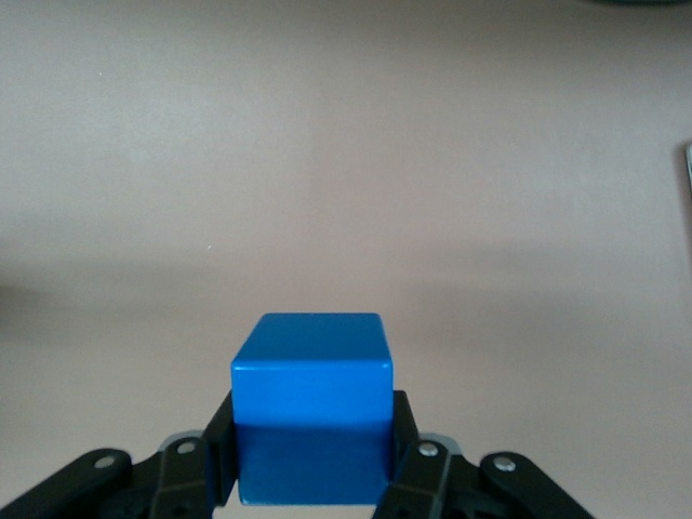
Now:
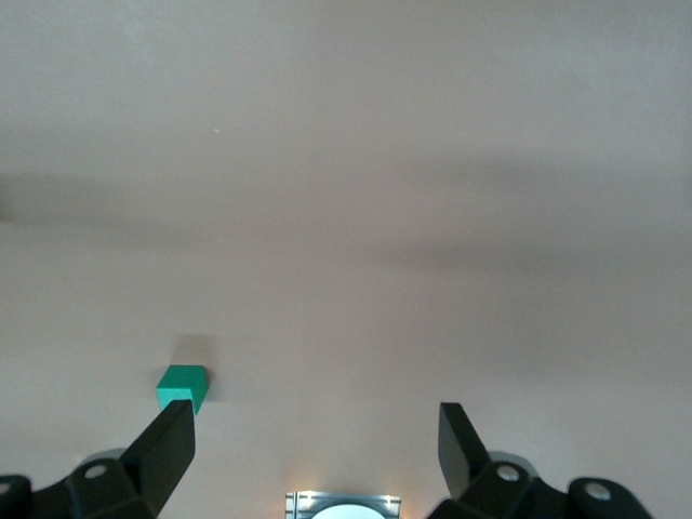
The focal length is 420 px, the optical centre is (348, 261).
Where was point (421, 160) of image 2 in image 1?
[413, 277]
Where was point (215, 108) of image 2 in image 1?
[210, 226]
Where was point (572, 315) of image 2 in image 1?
[582, 438]
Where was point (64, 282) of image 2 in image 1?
[39, 397]
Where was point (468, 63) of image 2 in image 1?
[455, 186]
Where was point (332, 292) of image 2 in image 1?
hidden
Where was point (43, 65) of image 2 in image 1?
[50, 187]
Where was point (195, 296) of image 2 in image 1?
[177, 414]
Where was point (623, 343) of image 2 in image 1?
[643, 471]
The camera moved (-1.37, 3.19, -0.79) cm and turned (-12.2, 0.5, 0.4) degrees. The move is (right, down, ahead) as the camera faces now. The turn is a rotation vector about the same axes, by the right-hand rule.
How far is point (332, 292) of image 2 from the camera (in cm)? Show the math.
Same point in image 1: hidden, so can't triangulate
Depth by eye ≈ 55.0 cm
